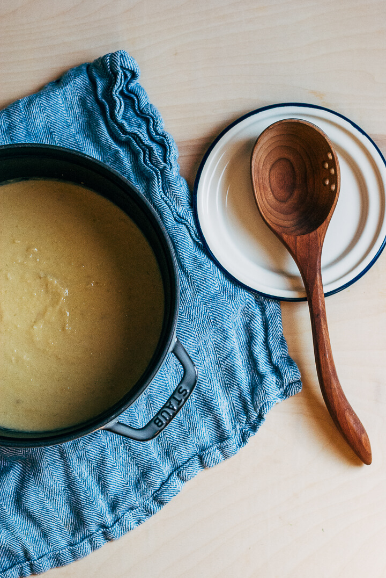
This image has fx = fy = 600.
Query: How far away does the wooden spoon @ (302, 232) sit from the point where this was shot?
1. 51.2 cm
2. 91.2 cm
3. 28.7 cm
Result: 1. 51.2 cm
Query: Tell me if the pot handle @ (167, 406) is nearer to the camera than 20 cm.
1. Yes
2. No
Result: 2. No
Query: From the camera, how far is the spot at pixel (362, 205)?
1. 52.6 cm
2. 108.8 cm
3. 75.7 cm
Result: 1. 52.6 cm
